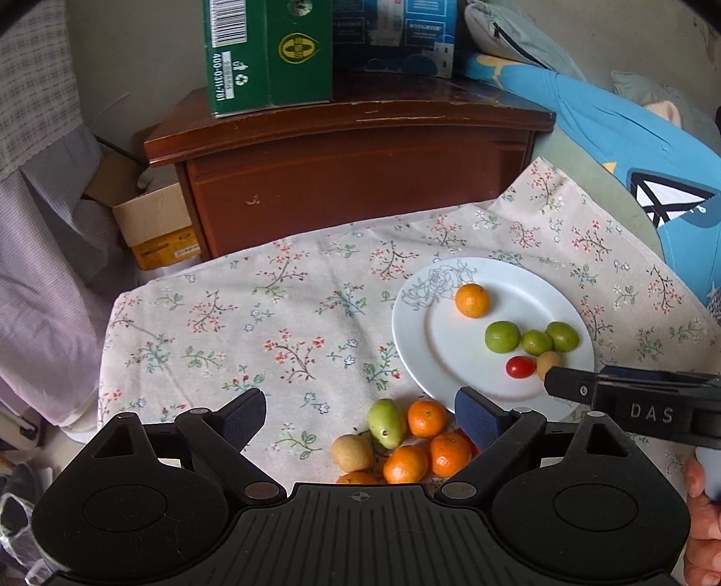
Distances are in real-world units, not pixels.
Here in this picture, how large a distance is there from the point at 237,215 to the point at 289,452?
0.808ft

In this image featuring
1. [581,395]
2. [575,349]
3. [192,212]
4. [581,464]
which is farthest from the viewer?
[192,212]

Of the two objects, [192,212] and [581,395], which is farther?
[192,212]

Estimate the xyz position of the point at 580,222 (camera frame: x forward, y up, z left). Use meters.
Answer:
(0.343, 0.110, -0.271)

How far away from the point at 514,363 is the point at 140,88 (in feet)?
2.56

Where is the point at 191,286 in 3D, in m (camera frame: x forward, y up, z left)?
(0.336, 0.028, 0.187)

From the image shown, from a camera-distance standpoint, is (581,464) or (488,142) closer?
(581,464)

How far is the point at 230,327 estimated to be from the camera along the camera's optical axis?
12.02 inches

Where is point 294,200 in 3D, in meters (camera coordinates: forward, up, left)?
(0.347, 0.121, 0.073)

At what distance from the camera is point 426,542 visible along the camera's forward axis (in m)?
0.04

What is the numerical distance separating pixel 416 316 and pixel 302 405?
0.415 ft

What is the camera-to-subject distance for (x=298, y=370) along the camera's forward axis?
276 mm

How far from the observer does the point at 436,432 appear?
224 mm

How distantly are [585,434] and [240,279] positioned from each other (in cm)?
34.0

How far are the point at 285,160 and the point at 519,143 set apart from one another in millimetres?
304

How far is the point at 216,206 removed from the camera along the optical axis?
0.32 m

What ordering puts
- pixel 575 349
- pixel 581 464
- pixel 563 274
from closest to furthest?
pixel 581 464 < pixel 575 349 < pixel 563 274

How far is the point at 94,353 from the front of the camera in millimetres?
406

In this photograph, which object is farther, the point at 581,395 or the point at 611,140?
the point at 611,140

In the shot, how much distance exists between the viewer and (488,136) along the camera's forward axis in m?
0.35

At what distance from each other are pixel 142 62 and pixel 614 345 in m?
0.89

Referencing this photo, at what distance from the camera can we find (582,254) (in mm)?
357

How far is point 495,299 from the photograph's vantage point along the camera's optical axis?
0.33 meters
